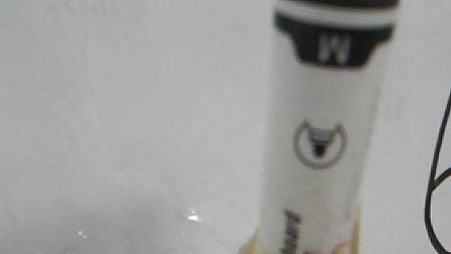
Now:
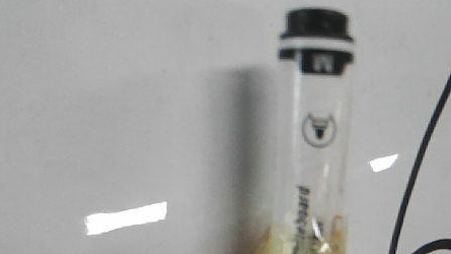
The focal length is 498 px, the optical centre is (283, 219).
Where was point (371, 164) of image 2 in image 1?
[419, 87]
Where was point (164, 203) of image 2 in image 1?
hidden
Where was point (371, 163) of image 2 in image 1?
[419, 86]
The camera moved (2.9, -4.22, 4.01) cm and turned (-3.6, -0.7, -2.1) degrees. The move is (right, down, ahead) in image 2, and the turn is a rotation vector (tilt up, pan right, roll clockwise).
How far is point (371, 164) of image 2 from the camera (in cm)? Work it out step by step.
Match in image 1: (419, 87)
Lens distortion: small
Without the rotation = (419, 87) rotated by (3.6, 0.7, 2.1) degrees = (434, 58)
Parallax in y = 58 − 164 = -106 px
Pixels from centre = 58 − 219 = -161 px
Depth = (focal length × move down − pixels from centre × move ahead) / parallax = (498 × (-4.22) − (-161) × 4.01) / (-106) = (-2101.56 − (-645.61)) / (-106) = -1455.95 / (-106) = 13.7 cm
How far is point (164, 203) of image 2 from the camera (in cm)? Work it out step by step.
Match in image 1: hidden, so can't triangulate
Depth ≈ 10.5 cm
